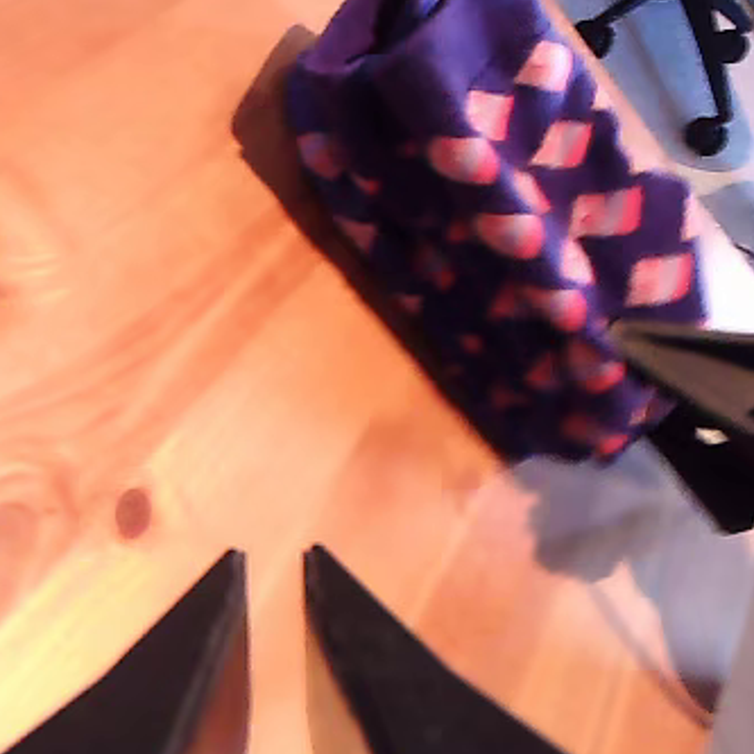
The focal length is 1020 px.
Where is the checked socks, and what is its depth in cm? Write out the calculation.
Location: (497, 209)
Edge pixels: (387, 291), (618, 120)
Span in pixels = sqrt((618 - 387)^2 + (291 - 120)^2) = 287 px
Real span ≈ 9.0 cm
Depth = focal length * real span / span in pixels = 1020 * 9.0 / 287 = 32.0 cm
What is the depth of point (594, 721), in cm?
34.5
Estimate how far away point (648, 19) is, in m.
2.602
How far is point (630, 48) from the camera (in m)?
2.502
